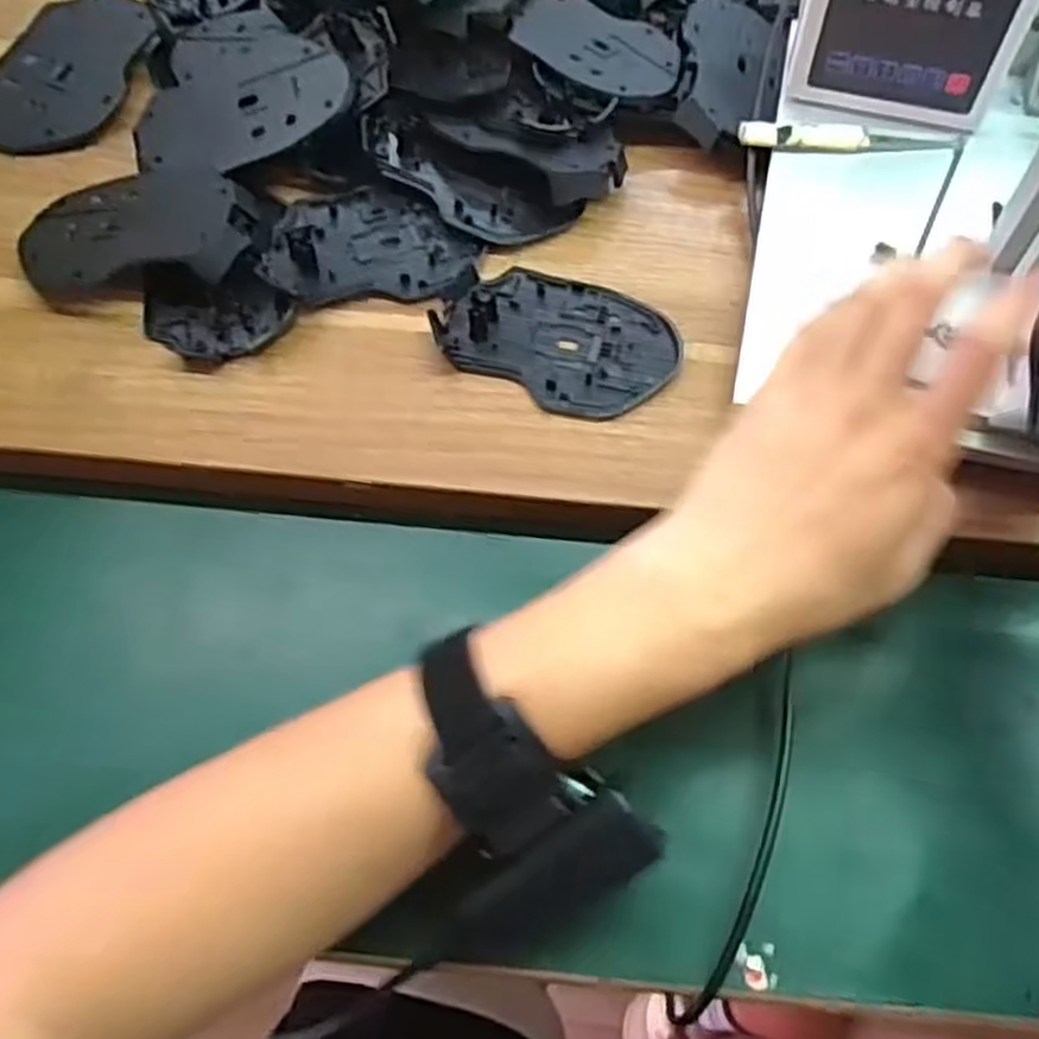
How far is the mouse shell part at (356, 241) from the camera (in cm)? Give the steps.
Opposite edges: (260, 260), (479, 248)
True span: about 10.9 cm
Span in pixels = sqrt((479 - 260)^2 + (260 - 248)^2) = 219 px
Focal length: about 900 px
Depth = focal length * true span / span in pixels = 900 * 10.9 / 219 = 44.8 cm
